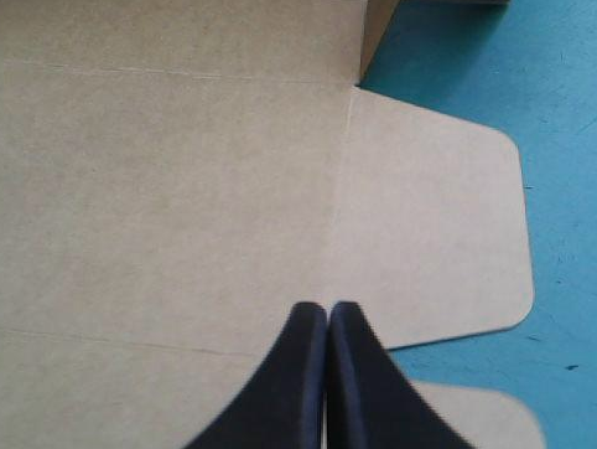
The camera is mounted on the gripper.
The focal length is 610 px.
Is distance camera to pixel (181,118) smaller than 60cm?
Yes.
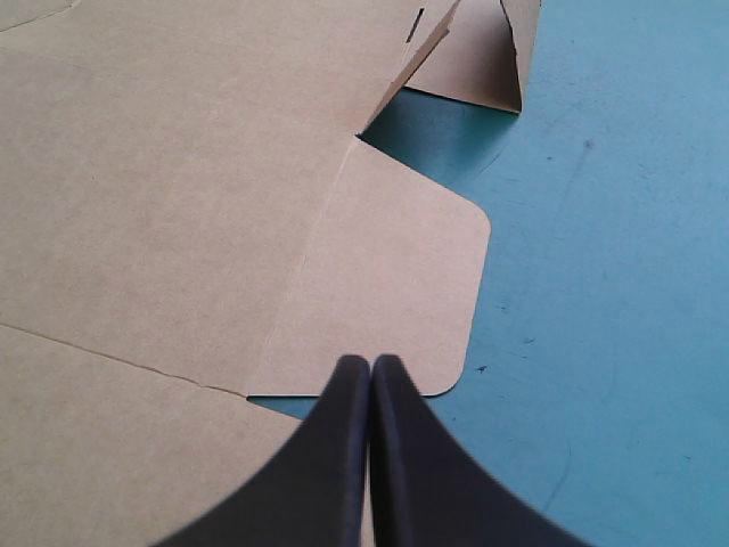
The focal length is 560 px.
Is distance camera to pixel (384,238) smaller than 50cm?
Yes.
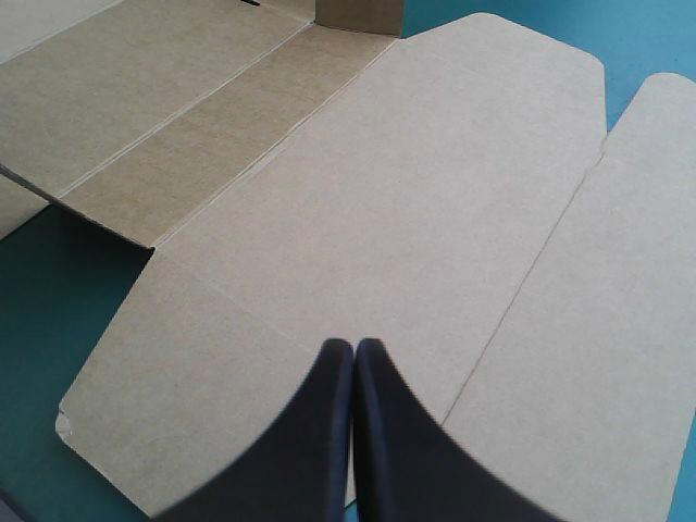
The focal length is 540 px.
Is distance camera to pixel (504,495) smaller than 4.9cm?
No.
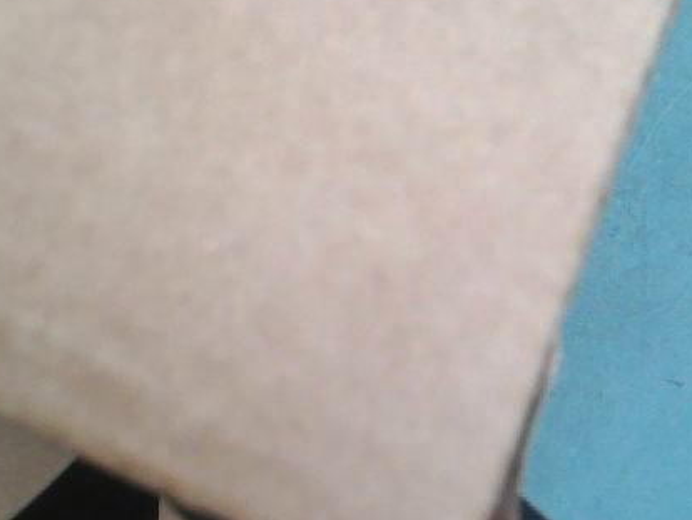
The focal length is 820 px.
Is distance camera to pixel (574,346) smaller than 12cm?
No.
